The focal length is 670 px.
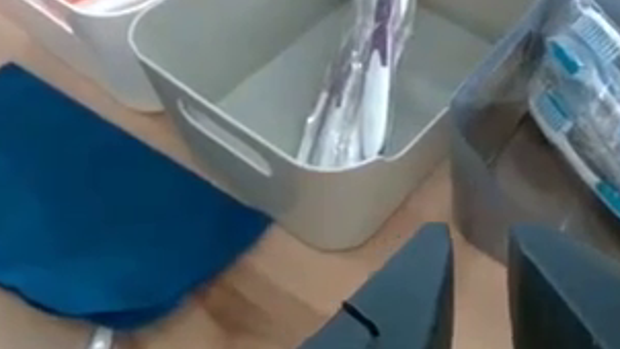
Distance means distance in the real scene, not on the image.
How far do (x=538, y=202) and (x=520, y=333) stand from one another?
10.57 inches

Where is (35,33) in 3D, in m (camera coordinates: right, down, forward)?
(-0.160, -0.085, 0.428)

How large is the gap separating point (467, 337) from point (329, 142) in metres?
0.118

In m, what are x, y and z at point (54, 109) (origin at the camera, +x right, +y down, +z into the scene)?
(-0.140, -0.037, 0.401)

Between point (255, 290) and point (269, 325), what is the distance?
19 mm

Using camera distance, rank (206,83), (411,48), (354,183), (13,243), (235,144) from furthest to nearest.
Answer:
(411,48)
(206,83)
(13,243)
(235,144)
(354,183)

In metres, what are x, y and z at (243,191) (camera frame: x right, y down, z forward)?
(-0.032, 0.008, 0.347)

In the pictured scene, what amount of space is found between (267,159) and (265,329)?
0.082 meters

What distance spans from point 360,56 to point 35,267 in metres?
0.185

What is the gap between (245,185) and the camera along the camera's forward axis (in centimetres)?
33.8

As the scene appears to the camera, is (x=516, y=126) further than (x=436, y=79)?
No

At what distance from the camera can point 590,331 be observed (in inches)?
2.59

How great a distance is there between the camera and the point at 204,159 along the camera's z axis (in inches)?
14.01

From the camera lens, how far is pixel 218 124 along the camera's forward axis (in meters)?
0.299

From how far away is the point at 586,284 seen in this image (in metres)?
0.077

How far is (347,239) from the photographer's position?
0.326m

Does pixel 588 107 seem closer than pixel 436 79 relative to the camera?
Yes

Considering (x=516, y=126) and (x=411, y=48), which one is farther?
(x=411, y=48)

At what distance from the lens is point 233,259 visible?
1.096 feet

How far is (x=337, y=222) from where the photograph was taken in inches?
12.19

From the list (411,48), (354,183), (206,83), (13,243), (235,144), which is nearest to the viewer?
(354,183)

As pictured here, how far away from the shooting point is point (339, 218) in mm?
308

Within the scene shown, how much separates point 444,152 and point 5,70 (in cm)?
26.2
